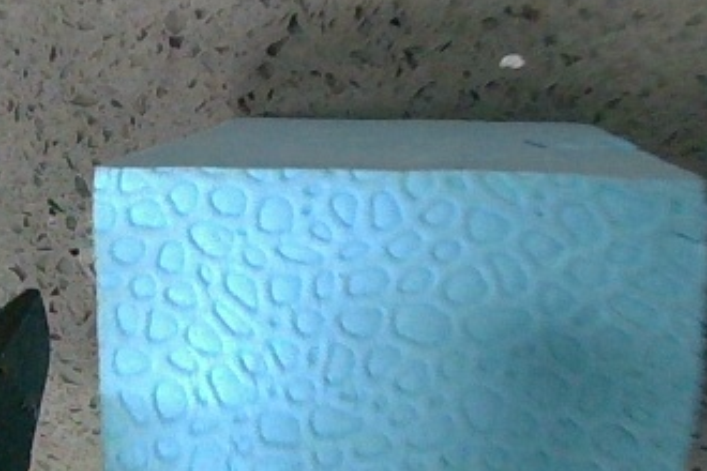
[INFO] fingertip distance (the blue block located at (403, 345)): 2.6 cm
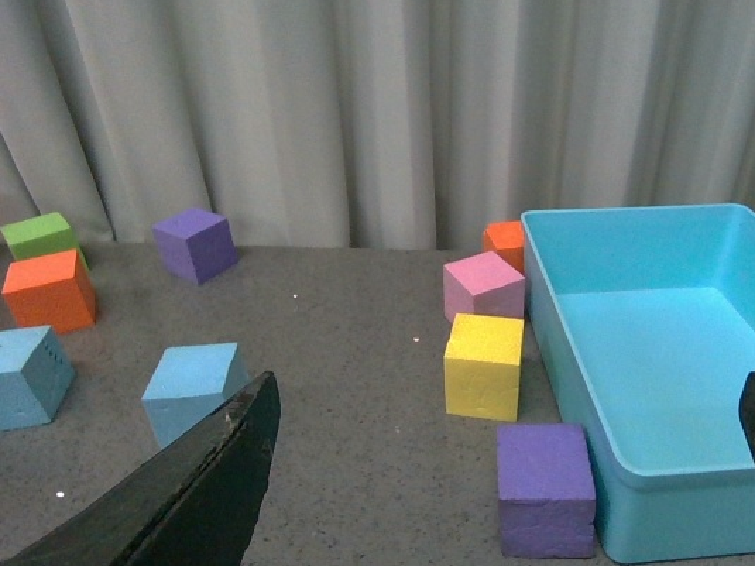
[INFO] fingertip distance (the purple cube located at (546, 493)): 26.4 cm
